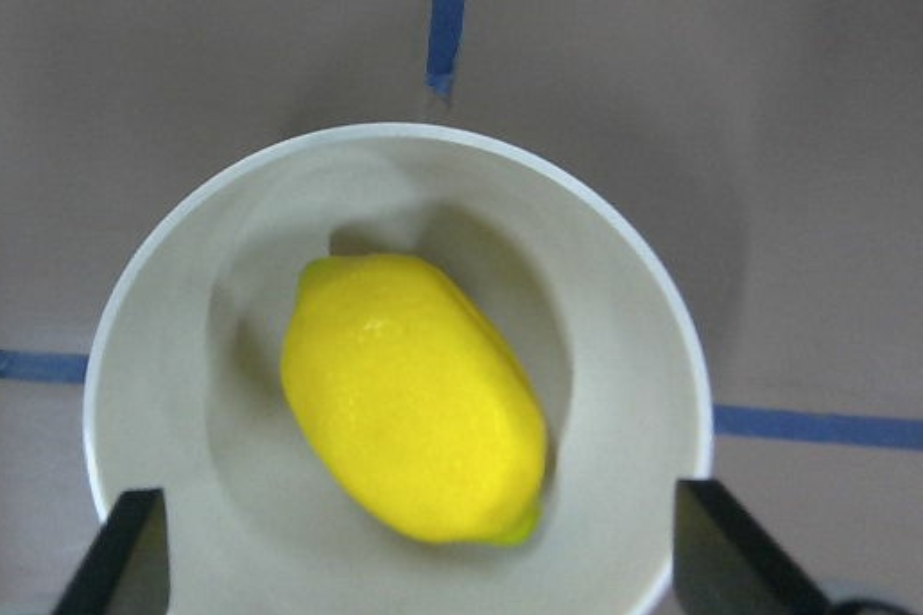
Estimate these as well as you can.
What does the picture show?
A top-down view of a yellow lemon in an off-white bowl, with dark gripper fingers at the lower edges.
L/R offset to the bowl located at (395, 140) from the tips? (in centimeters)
0.2 cm left
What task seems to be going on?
Picking from or placing into a container
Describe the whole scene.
A yellow lemon, possibly a fake one, sits inside a round whitish bowl on a grey-brown surface. Strips of blue tape mark the surface around the bowl. Two dark gripper fingers show at the lower left and lower right edges.
